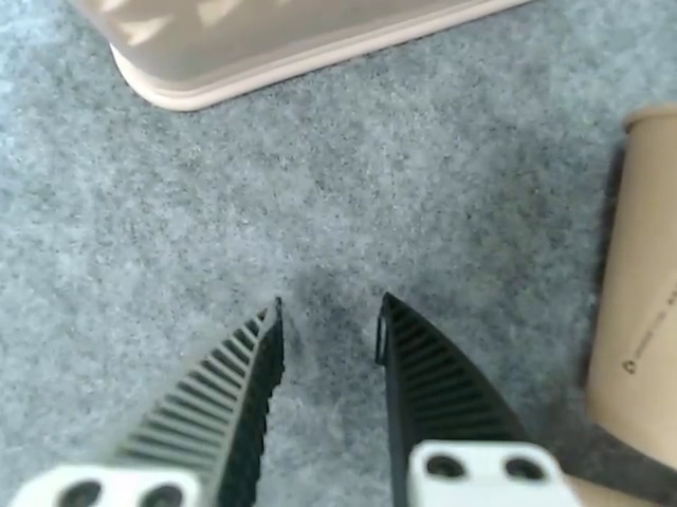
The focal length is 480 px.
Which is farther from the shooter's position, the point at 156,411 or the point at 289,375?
the point at 289,375

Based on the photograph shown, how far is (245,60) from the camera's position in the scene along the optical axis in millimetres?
135

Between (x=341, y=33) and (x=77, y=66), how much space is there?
0.078 metres

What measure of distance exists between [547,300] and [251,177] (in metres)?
0.103

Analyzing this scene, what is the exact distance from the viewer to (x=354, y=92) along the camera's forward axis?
0.148 meters

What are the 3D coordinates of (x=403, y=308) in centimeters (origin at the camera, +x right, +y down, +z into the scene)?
(1.8, 1.4, 12.5)

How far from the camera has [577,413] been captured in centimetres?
16.0

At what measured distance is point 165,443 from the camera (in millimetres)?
84

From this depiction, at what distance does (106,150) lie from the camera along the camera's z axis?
0.140 meters

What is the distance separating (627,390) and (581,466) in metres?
0.047

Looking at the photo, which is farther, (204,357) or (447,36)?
(447,36)

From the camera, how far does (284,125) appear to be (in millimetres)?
146

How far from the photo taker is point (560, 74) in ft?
0.508

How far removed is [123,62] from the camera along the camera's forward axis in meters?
0.137

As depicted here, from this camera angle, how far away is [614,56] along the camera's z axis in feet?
0.514

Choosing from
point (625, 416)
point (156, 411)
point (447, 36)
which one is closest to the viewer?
point (156, 411)

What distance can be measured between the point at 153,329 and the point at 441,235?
0.093 m

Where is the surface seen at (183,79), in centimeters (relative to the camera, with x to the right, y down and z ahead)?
(-4.3, -4.9, 13.4)

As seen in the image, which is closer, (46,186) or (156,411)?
(156,411)

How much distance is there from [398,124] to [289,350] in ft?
0.257

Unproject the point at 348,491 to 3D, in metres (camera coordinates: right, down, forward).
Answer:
(0.004, 0.076, 0.153)

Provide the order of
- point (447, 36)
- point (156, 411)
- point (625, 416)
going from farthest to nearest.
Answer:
point (447, 36) → point (625, 416) → point (156, 411)

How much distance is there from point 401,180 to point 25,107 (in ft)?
0.368
